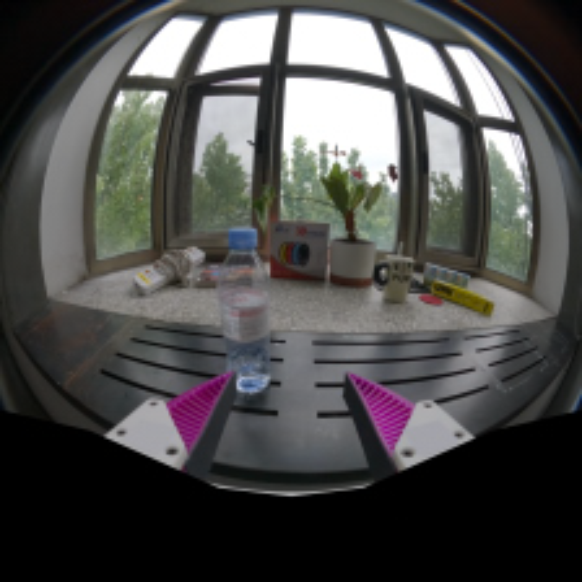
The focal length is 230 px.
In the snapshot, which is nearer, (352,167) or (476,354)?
(476,354)

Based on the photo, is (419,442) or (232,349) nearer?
(419,442)

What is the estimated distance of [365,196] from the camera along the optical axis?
0.778 metres

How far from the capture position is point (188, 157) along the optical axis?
0.979m

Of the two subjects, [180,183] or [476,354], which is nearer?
[476,354]

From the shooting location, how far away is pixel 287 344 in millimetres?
419

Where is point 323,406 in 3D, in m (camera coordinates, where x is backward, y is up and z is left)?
(-0.268, -0.152, -0.042)

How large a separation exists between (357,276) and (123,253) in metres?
1.144

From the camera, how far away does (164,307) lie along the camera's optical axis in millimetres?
544

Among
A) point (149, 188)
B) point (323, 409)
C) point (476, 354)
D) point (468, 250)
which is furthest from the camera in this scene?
point (468, 250)

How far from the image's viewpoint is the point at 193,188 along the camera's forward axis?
104.3 centimetres

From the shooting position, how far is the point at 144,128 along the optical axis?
78.5cm

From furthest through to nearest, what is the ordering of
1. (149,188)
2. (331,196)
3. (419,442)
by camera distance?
(149,188)
(331,196)
(419,442)

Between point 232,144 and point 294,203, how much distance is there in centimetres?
46.7

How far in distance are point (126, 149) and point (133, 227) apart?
0.459 m

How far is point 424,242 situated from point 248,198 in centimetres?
93.1

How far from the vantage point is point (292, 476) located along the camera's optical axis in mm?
177

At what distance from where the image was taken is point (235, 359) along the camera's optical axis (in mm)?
271

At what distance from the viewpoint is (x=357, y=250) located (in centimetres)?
72.3

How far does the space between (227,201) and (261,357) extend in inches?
39.31

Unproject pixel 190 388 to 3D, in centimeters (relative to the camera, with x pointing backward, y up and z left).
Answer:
(-28.2, -14.1, 14.4)

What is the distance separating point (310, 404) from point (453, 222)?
1345 millimetres

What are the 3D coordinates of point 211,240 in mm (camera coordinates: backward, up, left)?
(-1085, 253, 403)
